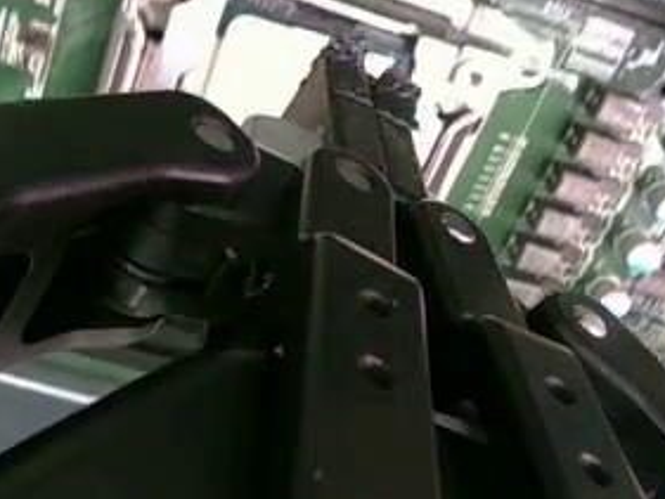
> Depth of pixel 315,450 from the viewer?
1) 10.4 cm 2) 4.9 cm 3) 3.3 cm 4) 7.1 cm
4)
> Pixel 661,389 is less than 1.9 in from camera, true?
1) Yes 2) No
2)
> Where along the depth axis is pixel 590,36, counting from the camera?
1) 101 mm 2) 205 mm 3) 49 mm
2)
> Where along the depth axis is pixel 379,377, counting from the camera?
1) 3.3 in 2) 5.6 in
1)
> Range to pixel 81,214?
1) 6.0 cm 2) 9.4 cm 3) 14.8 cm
2)
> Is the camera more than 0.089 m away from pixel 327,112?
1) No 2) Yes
2)
